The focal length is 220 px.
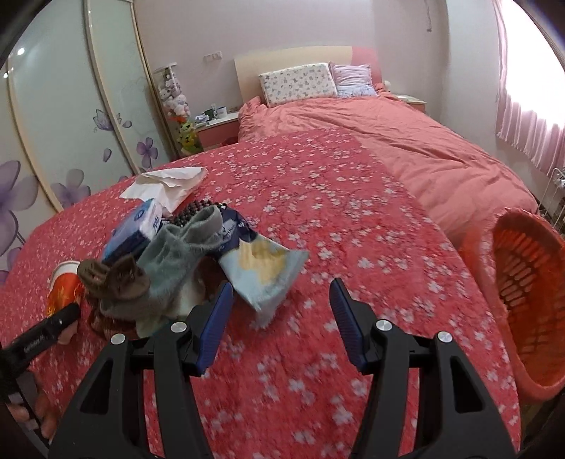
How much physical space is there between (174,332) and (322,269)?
0.393 feet

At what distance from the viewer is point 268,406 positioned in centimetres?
9.6

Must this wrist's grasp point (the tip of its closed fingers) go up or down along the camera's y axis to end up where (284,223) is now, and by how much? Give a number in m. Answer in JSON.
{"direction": "up", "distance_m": 0.043}

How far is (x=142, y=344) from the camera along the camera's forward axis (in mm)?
65

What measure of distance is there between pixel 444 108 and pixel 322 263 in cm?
306.4

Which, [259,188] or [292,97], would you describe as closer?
[259,188]

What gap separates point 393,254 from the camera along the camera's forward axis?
162mm

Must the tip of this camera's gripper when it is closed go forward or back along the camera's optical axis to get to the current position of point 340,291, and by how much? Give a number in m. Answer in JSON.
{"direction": "back", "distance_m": 0.029}

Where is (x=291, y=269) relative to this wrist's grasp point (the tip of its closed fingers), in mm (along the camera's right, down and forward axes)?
(4, -10, 17)

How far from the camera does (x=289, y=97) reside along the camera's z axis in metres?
1.57

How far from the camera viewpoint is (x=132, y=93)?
3.898ft

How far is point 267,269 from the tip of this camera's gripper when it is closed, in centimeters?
2.3

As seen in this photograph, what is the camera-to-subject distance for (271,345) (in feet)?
0.41

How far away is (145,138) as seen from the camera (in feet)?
4.74

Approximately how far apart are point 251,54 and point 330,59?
732 millimetres

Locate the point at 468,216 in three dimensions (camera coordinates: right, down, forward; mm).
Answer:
(556, -40, 477)

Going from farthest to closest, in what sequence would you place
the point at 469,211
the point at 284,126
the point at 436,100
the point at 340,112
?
the point at 436,100, the point at 340,112, the point at 284,126, the point at 469,211

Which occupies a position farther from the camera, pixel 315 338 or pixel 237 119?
pixel 237 119

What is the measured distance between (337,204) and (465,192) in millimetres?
665

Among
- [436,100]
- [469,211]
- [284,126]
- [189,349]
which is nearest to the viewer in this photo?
[189,349]

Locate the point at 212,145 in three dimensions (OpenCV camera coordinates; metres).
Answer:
(-0.622, -0.744, 1.755)

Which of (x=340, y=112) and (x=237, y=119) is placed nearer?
(x=340, y=112)

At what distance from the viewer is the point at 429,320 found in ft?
0.38

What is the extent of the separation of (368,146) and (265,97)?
1.18 metres

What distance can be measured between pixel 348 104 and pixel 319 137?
1.39 m

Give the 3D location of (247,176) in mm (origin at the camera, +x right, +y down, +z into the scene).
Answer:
(-48, -73, 287)

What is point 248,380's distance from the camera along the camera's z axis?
11.0cm
